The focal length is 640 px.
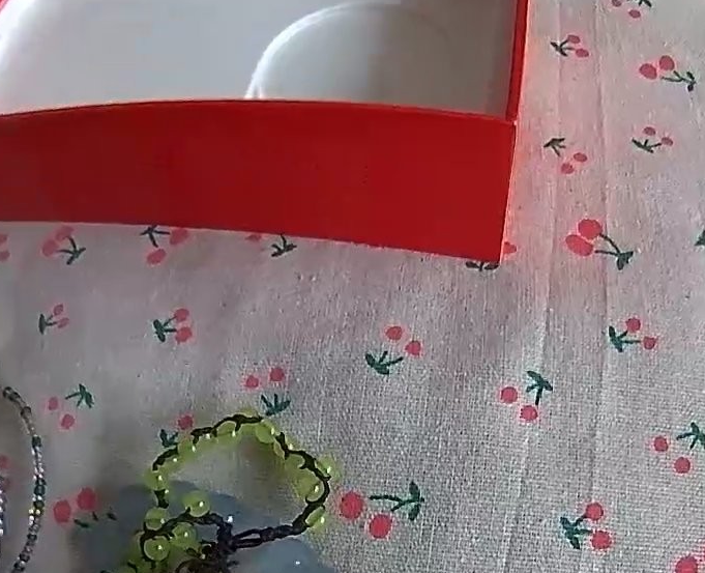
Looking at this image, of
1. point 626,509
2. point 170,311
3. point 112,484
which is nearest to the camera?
point 626,509

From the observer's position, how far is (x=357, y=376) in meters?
0.151

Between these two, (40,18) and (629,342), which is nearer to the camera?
(629,342)

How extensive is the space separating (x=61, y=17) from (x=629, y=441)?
0.693ft

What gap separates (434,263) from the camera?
0.165 metres

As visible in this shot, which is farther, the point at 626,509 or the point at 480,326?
the point at 480,326

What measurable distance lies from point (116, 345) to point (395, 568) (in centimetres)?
9.5

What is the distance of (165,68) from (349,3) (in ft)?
0.173

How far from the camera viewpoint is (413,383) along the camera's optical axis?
14.8 centimetres

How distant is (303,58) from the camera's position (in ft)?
0.532

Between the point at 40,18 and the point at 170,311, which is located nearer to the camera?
the point at 170,311

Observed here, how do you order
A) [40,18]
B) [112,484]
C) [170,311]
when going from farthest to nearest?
[40,18]
[170,311]
[112,484]

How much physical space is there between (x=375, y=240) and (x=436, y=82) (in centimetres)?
4.5

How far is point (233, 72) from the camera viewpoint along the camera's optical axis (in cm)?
16.2

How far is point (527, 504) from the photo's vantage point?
13.1 centimetres

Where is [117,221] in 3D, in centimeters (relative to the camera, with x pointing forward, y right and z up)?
(18.5, -7.0, 2.2)

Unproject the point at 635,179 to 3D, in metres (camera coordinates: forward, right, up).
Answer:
(0.169, 0.079, 0.034)

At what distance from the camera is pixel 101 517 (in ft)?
0.475

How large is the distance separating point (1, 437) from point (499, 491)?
0.448 ft

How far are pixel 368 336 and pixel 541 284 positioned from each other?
46mm

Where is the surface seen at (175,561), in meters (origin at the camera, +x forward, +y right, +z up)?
(0.130, -0.040, -0.061)

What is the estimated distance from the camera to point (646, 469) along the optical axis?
132mm

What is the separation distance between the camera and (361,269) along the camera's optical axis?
0.166 m
